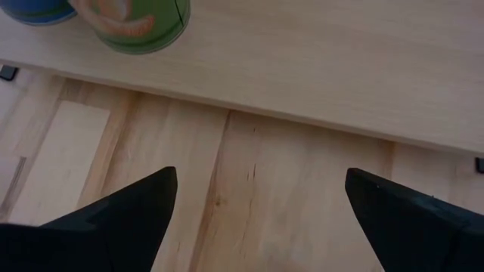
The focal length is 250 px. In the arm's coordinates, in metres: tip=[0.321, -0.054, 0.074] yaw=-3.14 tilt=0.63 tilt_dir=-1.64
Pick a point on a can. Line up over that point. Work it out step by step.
Can: pixel (138, 26)
Going straight down, the gripper lands at: (251, 192)
Error right in the image ≈ -0.072 m
Error up in the image ≈ 0.091 m
Image right, in the arm's axes = (cos(yaw), sin(yaw)) = (cos(-3.14), sin(-3.14)) = (-1.000, -0.002)
Image up, in the arm's axes = (-sin(yaw), cos(yaw)) = (0.002, -1.000)
Move = error right × image right + error up × image up = -0.072 × (-1.000, -0.002) + 0.091 × (0.002, -1.000) = (0.072, -0.091) m
Target = tip + move = (0.321, -0.054) + (0.072, -0.091) = (0.393, -0.145) m
Distance to move = √(0.072² + (-0.091)²) = 0.116 m
Lined up before the move (within 0.02 m)? 0.116 ≥ 0.02, so no
